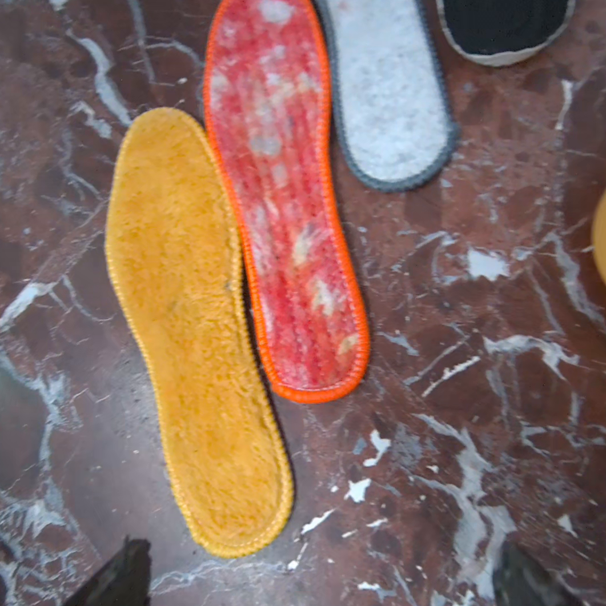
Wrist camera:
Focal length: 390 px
- How far am I from the fluffy yellow-orange insole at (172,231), measured at the fingertips? Tell me briefly.
- That's about 18.5 centimeters.
